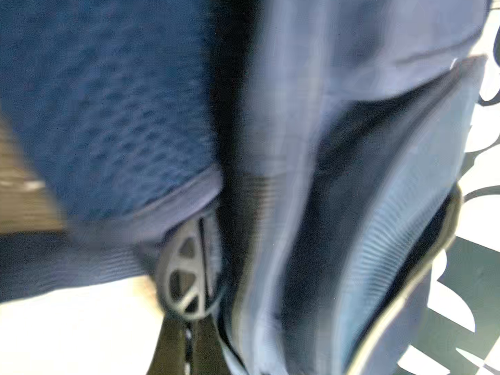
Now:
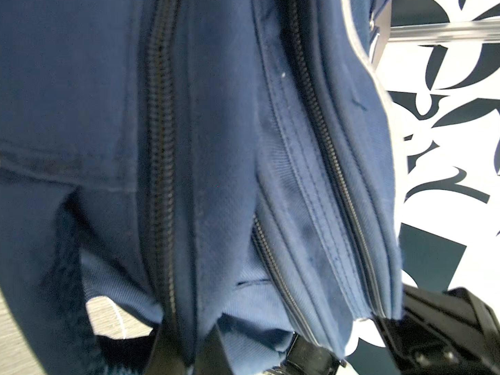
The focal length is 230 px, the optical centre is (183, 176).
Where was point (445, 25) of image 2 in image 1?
out of view
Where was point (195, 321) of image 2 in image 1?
moved
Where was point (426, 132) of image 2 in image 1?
[486, 123]
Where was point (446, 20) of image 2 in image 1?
out of view
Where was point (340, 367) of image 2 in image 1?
out of view
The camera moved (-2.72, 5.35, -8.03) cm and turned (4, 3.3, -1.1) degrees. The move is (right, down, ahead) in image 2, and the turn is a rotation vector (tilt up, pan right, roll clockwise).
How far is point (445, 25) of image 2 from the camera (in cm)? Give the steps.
In image 1: out of view, so can't triangulate
Depth by eye ≈ 59.8 cm
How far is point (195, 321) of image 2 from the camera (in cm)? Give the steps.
In image 1: it moved, so can't triangulate
Depth by eye ≈ 7.2 cm
